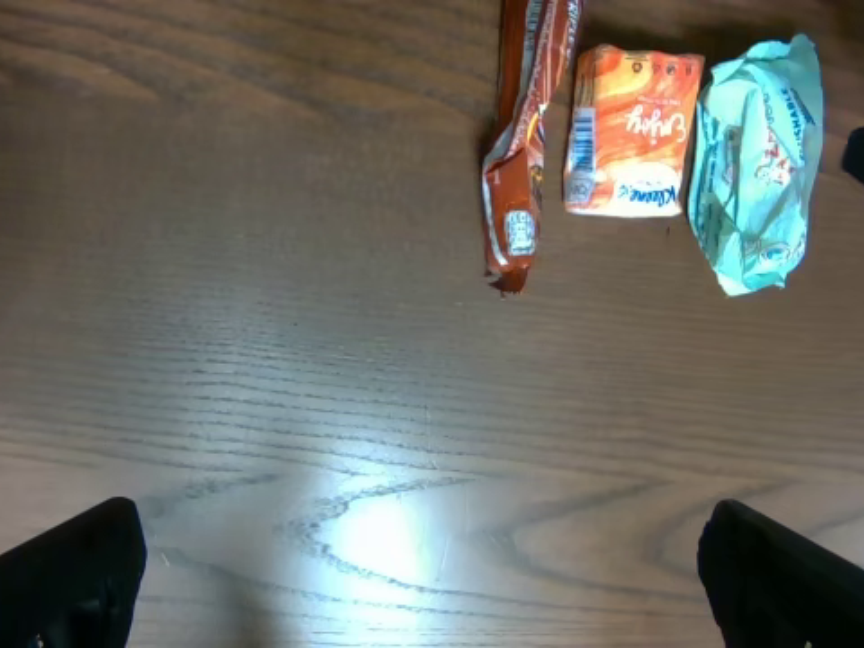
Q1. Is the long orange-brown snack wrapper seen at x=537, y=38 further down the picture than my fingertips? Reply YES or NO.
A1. NO

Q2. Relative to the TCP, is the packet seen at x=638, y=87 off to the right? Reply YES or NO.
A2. YES

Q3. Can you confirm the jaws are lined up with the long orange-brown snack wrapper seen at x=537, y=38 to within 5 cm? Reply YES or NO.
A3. NO

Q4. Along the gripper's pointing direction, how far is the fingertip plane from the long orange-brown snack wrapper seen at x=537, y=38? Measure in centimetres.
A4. 20.4 cm

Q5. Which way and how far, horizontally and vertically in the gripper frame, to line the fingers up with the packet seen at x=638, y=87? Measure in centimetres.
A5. right: 9.6 cm and up: 5.4 cm

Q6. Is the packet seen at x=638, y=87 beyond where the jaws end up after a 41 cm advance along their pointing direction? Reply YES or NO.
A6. NO

